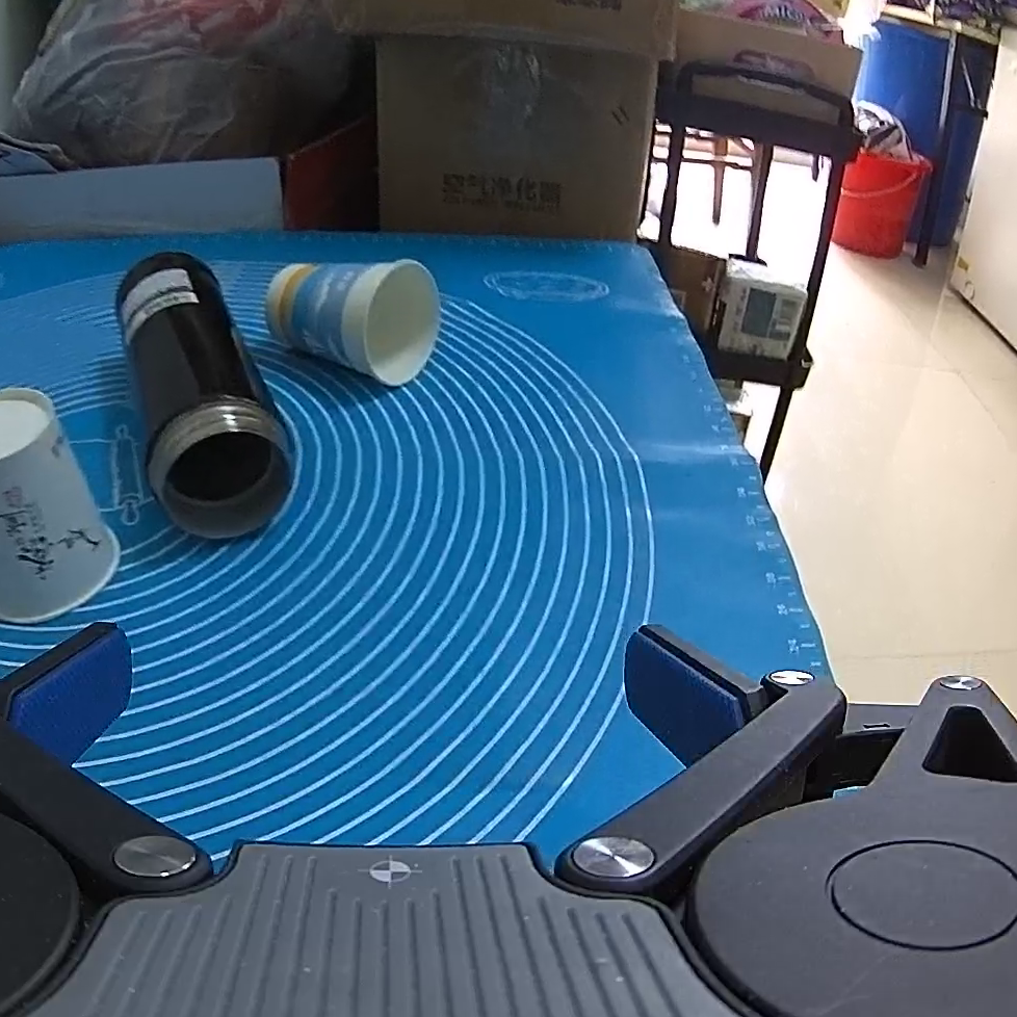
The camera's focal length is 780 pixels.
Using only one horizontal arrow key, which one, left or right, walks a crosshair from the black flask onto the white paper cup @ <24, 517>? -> left
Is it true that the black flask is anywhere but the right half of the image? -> yes
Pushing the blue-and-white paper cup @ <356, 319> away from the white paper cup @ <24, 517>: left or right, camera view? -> right
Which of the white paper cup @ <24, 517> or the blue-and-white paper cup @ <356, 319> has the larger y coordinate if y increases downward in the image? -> the white paper cup
